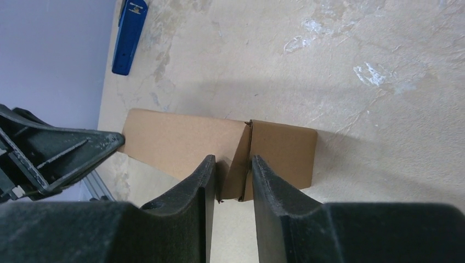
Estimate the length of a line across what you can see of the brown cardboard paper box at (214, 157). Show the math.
Actual span ≈ 19.3 cm
Edges: (120, 148), (312, 167)
Span in the image = √((312 - 120)² + (167 - 148)²) = 193 px
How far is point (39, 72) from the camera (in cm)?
55.8
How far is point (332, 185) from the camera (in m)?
0.20
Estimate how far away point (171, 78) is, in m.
0.38
